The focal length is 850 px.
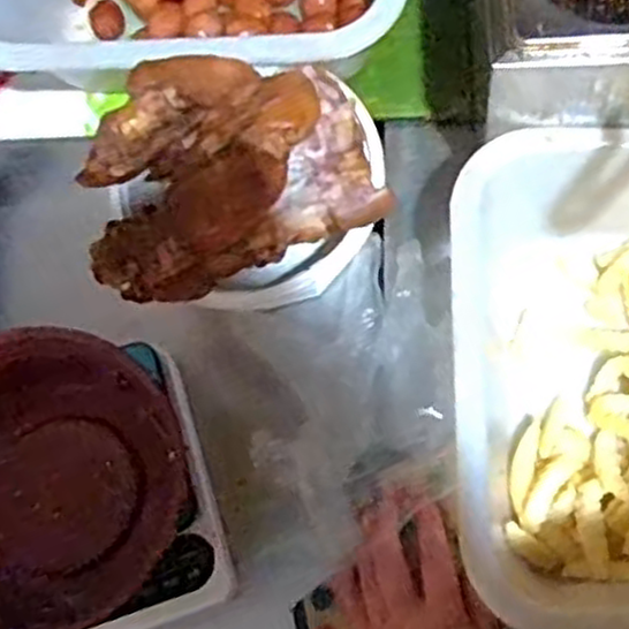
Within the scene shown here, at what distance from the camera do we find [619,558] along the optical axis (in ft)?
1.558

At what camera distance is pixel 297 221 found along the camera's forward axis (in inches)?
19.24

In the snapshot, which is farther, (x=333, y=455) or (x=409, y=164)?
(x=409, y=164)

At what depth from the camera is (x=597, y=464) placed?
510 mm

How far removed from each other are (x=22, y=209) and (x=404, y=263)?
0.974 ft

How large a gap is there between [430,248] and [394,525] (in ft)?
0.638

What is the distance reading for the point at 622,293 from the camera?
0.559 meters

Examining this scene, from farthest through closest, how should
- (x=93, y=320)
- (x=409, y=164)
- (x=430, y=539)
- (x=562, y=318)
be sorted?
(x=93, y=320) > (x=409, y=164) > (x=562, y=318) > (x=430, y=539)

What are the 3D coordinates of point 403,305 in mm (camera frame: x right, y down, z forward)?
(60, -5, 551)

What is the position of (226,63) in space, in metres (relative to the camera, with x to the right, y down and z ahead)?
(-0.049, -0.150, 0.539)

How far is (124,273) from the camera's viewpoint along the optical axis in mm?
506

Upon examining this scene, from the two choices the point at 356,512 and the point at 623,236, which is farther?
the point at 623,236

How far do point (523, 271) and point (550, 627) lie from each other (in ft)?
0.818

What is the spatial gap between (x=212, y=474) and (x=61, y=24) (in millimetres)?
354

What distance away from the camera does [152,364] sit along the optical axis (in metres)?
0.554

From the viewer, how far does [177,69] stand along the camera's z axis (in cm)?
53.3

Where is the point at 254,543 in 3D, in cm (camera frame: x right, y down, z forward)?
(-3.8, 15.4, 56.8)

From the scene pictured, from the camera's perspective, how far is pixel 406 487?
51.3 centimetres

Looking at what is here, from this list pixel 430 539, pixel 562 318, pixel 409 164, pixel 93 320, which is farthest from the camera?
pixel 93 320

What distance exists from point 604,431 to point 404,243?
190mm

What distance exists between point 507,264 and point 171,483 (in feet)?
0.864

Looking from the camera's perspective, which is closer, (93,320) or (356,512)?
(356,512)

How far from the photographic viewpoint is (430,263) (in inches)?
22.69
